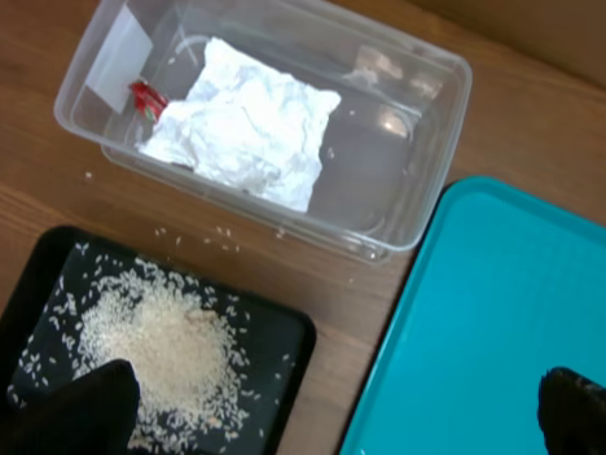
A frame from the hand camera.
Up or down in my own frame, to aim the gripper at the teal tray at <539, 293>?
down

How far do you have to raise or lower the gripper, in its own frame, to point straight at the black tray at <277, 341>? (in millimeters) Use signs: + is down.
209

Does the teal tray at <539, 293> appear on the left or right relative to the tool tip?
right

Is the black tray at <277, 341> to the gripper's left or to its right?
left

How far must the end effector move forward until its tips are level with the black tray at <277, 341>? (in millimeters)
260

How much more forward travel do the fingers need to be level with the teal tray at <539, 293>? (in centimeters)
30.9

